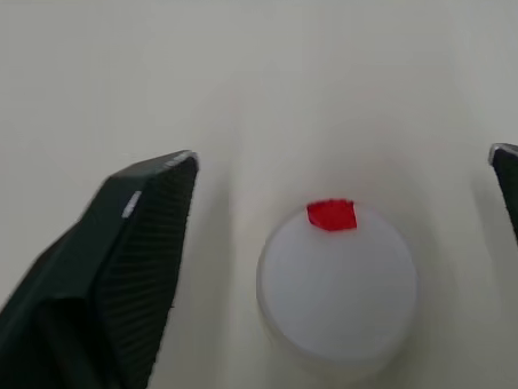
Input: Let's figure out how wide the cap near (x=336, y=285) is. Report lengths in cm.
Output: 3.6 centimeters.
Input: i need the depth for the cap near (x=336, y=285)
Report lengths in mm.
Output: 95 millimeters.
